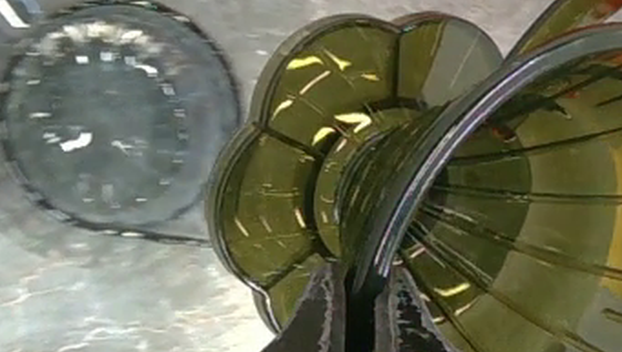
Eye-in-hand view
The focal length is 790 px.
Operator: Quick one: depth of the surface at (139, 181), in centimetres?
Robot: Looks like 34.7 centimetres.
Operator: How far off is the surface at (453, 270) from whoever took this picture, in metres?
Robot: About 0.207 metres.
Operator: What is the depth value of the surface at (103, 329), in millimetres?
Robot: It's about 344 millimetres away.
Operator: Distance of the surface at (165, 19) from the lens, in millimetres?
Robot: The depth is 348 millimetres.
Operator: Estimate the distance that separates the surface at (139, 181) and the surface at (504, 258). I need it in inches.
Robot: Estimated: 7.5 inches.
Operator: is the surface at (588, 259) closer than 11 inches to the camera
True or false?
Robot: true
